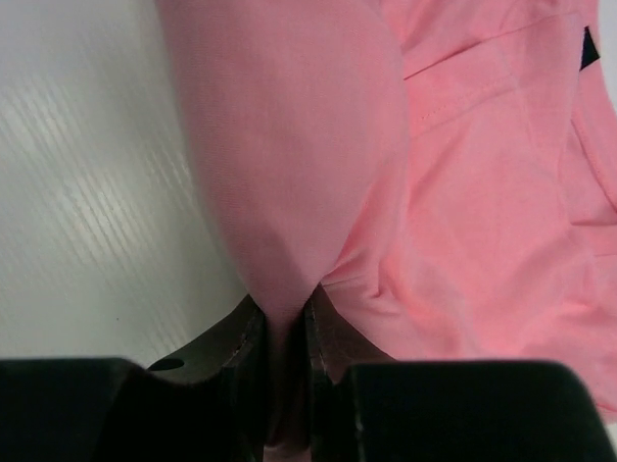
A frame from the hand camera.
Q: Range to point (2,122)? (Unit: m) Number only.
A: 0.140
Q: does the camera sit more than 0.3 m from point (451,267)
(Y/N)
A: N
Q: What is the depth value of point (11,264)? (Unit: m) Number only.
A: 0.145
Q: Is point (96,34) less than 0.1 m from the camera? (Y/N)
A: N
